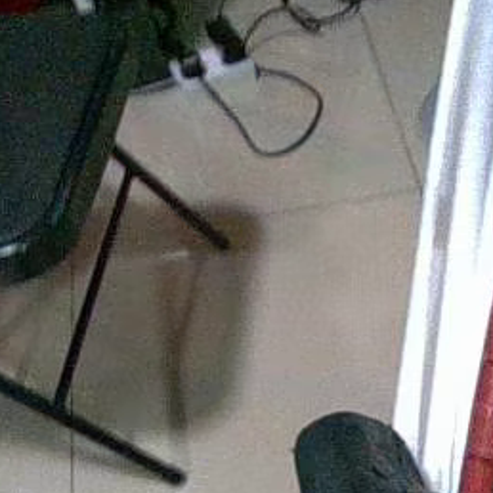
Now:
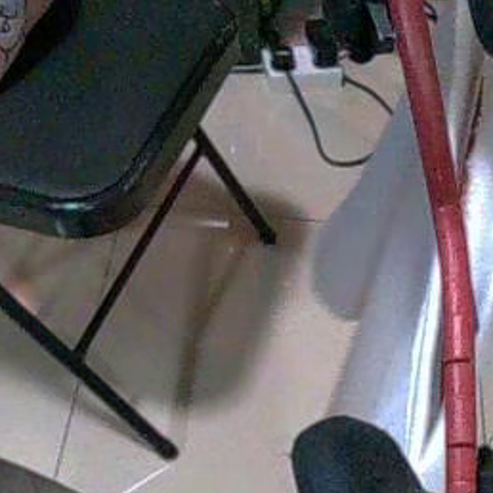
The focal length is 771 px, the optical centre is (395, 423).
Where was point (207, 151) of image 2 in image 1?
[136, 172]
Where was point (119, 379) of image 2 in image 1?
[110, 419]
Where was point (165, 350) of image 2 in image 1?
[149, 380]
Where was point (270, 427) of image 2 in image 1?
[271, 431]
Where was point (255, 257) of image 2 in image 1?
[214, 267]
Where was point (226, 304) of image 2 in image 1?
[198, 320]
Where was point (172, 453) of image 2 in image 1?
[180, 478]
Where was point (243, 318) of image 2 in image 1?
[218, 328]
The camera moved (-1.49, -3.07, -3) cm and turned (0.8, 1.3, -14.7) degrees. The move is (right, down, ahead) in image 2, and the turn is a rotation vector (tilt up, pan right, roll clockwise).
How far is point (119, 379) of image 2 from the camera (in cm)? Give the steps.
Same point in image 1: (110, 419)
Lens distortion: small
Without the rotation = (110, 419) rotated by (-0.8, -1.3, 14.7) degrees = (99, 355)
Parallax in y = 355 - 379 = -24 px
Pixels from centre = 355 - 423 = -68 px
Depth = (focal length * move down - pixels from centre * move ahead) / parallax = (771 * (-3.07) - (-68) * (-3)) / (-24) = (-2366.97 - 204) / (-24) = -2570.97 / (-24) = 107.1 cm
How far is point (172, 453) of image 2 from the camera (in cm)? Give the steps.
Same point in image 1: (180, 478)
Lens distortion: small
Without the rotation = (180, 478) rotated by (-0.8, -1.3, 14.7) degrees = (153, 430)
Parallax in y = 430 - 453 = -23 px
Pixels from centre = 430 - 423 = 7 px
Depth = (focal length * move down - pixels from centre * move ahead) / parallax = (771 * (-3.07) - 7 * (-3)) / (-23) = (-2366.97 - (-21)) / (-23) = -2345.97 / (-23) = 102.0 cm
